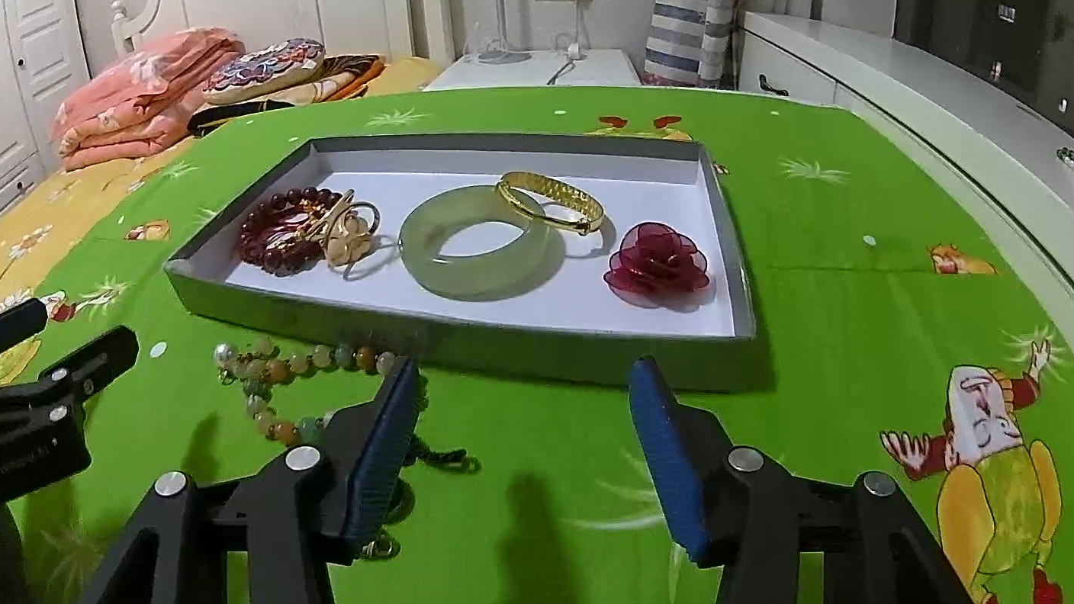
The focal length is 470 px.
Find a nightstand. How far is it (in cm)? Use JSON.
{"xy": [604, 67], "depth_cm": 114.4}
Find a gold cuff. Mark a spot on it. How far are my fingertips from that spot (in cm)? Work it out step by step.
Where the fingertips would meet: pixel (528, 383), depth ≈ 12.9 cm
Gold cuff: pixel (549, 187), depth ≈ 27.3 cm
Forward = object depth − fingertip depth = 27.3 − 12.9 = 14.4 cm
Right of the fingertips ≈ 1.3 cm
Down from the fingertips ≈ -7.4 cm
Straight-line distance = √(forward² + right² + down²) = √(14.4² + 1.3² + (-7.4)²) = 16.2 cm
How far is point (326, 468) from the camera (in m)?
0.072
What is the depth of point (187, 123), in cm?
110.0
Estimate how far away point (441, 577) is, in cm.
12.1
